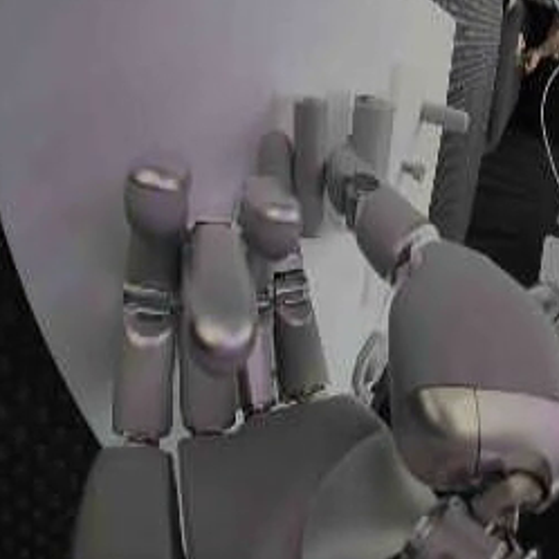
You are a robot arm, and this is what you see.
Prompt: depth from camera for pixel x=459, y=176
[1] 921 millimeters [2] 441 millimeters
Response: 2

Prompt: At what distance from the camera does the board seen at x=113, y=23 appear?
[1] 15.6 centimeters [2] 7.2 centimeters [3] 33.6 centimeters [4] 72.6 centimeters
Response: 2

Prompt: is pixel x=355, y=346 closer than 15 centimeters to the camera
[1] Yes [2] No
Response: 2

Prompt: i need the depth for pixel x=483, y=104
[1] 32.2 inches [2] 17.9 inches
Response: 2

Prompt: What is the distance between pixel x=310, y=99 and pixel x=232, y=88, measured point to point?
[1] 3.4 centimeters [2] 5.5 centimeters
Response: 1

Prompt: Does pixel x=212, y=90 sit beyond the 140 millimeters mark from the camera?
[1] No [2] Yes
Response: 1

